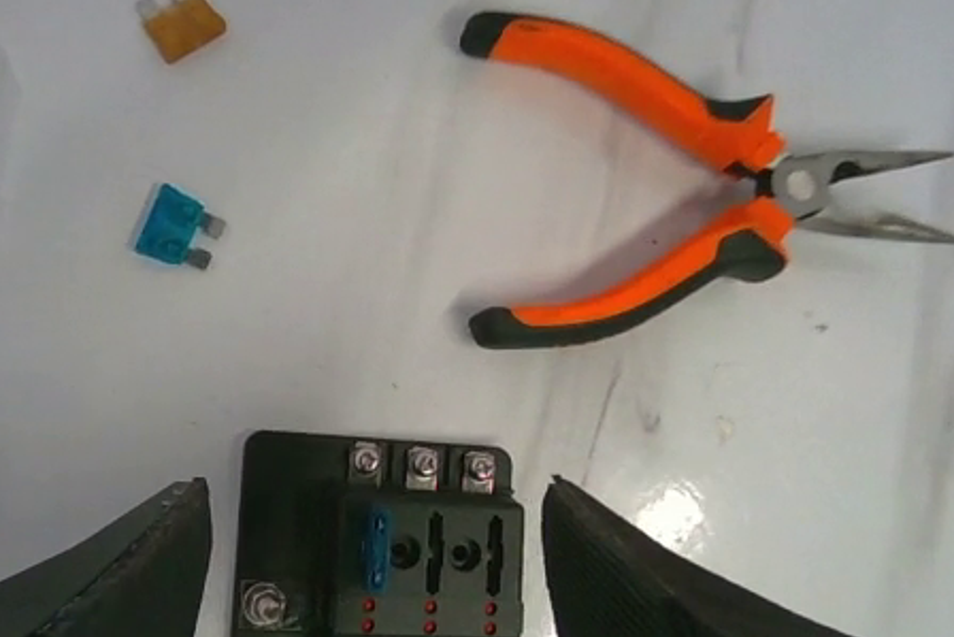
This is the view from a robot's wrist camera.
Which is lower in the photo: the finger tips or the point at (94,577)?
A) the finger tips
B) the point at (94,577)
B

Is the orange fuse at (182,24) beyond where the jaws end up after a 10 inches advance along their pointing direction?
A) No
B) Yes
A

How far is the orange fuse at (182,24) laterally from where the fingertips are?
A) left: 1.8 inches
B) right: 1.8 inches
A

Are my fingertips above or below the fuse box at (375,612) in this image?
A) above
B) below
A

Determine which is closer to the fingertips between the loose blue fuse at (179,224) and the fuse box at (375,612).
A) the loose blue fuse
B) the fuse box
B

